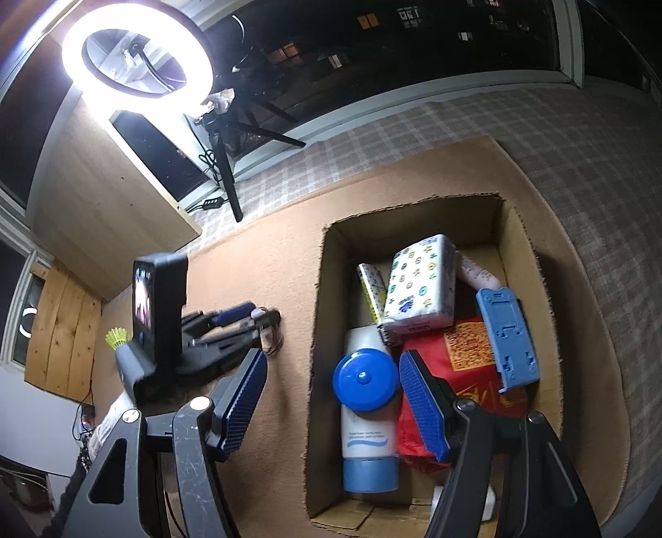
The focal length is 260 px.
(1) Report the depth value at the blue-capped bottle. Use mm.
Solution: 171 millimetres
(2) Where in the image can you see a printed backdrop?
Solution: printed backdrop not found
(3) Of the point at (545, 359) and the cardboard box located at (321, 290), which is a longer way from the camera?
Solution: the cardboard box located at (321, 290)
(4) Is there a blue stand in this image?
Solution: yes
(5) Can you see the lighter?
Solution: no
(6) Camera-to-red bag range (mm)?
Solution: 142 millimetres
